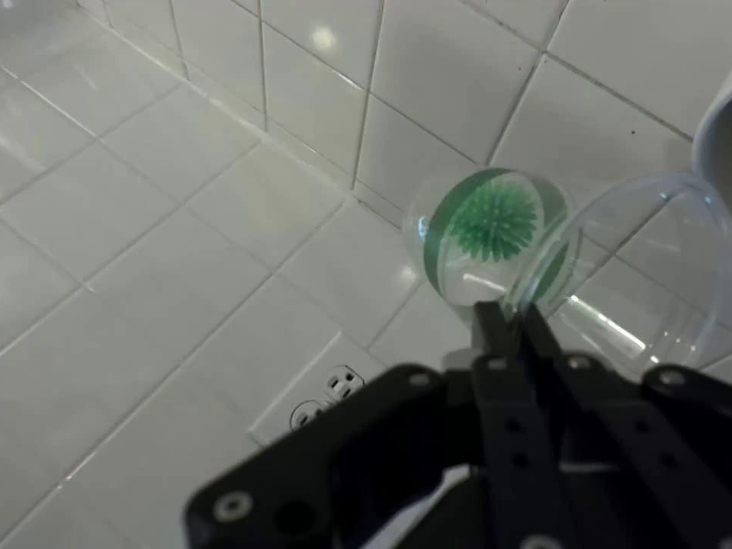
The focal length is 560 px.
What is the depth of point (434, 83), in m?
0.40
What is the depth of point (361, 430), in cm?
10.3
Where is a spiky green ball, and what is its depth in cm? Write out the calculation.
Pixel: (492, 223)
Edge pixels: (460, 248), (530, 197)
Apparent span = √((530 - 460)² + (248 - 197)²) = 87 px
True span ≈ 3.0 cm
Distance = focal length · true span / apparent span = 560 · 3.0 / 87 = 19.3 cm
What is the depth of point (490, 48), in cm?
35.2
